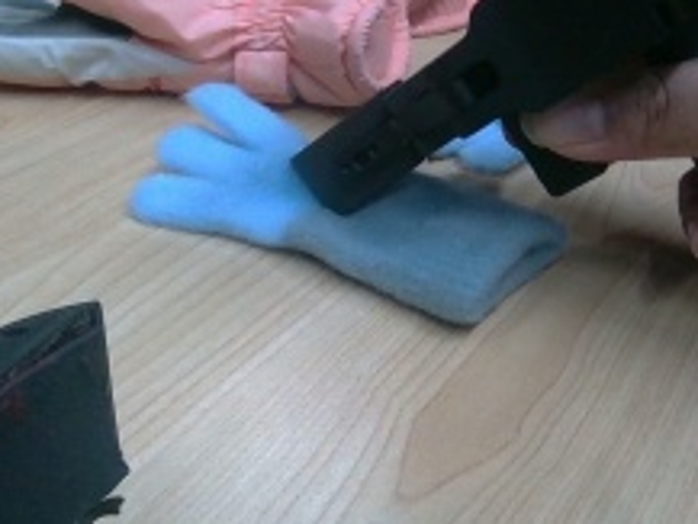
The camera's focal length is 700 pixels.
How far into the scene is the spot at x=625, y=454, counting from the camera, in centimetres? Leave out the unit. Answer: 16
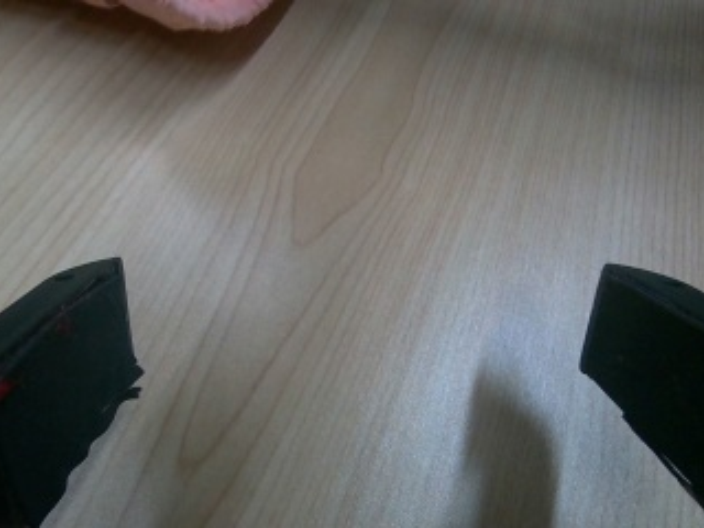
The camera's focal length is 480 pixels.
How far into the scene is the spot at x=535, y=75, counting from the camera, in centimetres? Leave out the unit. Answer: 17
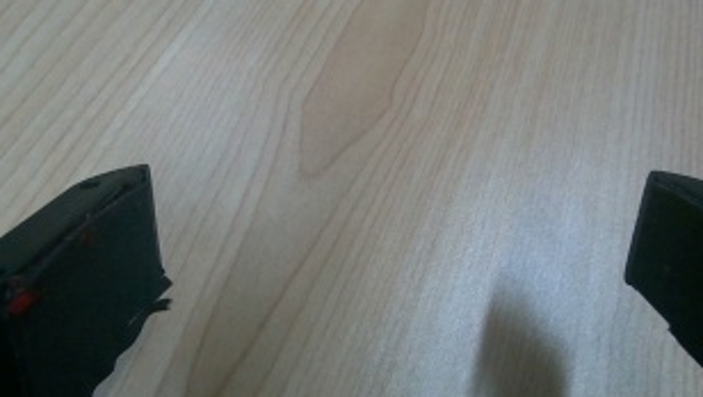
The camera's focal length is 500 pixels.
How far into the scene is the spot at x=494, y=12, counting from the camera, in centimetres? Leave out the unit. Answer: 16
